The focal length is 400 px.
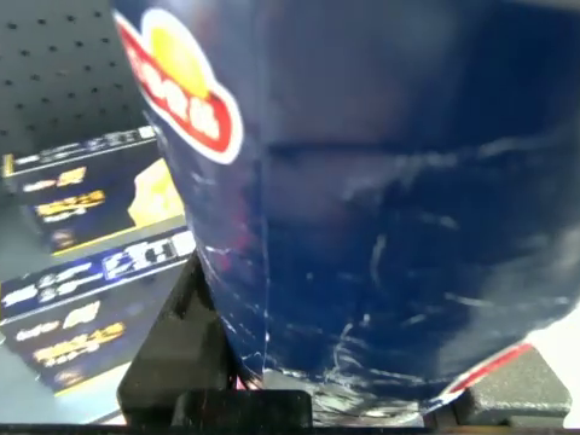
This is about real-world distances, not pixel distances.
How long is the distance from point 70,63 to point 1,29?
0.192 ft

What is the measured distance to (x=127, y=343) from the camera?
304 mm

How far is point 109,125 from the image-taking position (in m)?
0.445

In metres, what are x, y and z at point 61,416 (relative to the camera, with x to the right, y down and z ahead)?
(-0.174, 0.151, 0.294)

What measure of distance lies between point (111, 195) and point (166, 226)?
68 millimetres

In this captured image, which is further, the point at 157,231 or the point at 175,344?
the point at 157,231

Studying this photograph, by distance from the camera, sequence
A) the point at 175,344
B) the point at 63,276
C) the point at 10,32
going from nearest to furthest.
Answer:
the point at 175,344 < the point at 63,276 < the point at 10,32

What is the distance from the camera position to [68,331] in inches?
10.40

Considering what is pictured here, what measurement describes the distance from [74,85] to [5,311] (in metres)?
0.257

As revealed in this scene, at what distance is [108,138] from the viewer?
1.223 feet

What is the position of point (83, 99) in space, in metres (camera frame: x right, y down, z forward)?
(-0.218, -0.125, 0.414)

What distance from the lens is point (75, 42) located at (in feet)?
1.239

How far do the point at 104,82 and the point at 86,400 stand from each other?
308 mm

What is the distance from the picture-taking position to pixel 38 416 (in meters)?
0.293

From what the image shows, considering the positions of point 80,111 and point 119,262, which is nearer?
point 119,262

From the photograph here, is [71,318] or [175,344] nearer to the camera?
[175,344]

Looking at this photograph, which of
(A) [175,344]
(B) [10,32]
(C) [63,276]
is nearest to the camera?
(A) [175,344]

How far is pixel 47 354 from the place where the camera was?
10.61 inches

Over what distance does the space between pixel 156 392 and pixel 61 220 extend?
36.8 centimetres

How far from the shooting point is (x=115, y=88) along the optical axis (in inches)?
16.66

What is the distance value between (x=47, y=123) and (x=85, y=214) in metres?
0.112

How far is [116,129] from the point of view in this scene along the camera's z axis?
453mm

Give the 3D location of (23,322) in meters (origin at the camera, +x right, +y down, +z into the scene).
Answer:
(-0.165, 0.065, 0.240)
